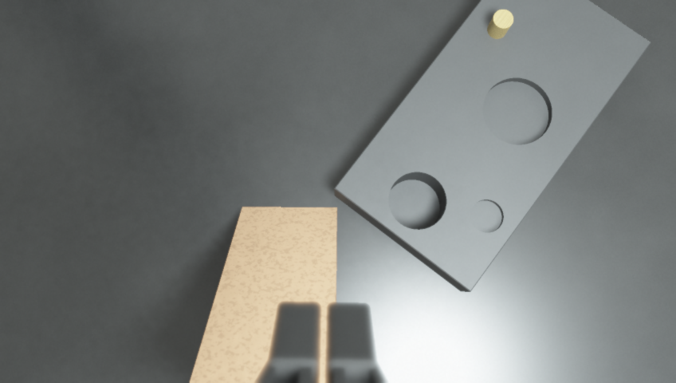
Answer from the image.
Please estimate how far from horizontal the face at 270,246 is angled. approx. 53 degrees
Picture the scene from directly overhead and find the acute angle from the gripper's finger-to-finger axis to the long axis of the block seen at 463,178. approx. 54 degrees
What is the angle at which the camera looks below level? approx. 81 degrees
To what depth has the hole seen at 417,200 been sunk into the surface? approx. 1in
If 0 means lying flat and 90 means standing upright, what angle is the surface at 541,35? approx. 0 degrees
